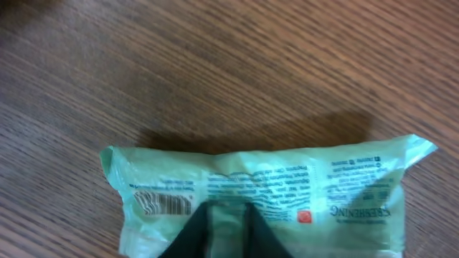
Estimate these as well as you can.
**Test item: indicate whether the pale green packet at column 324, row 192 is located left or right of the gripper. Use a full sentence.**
Horizontally, the pale green packet at column 324, row 192 is offset from the gripper to the right.

